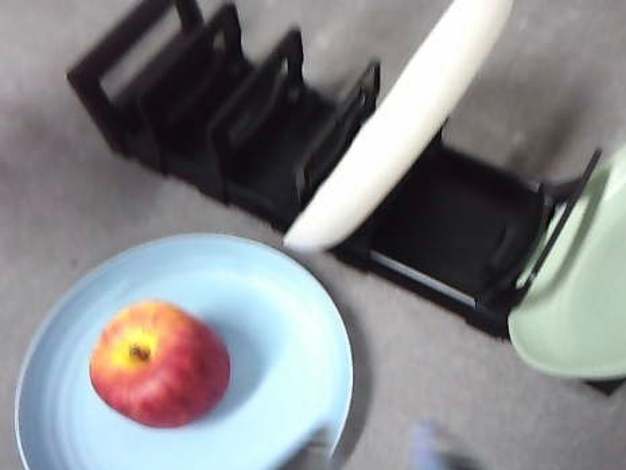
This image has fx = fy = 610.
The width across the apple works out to 0.07 metres.
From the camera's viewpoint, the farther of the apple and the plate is the plate.
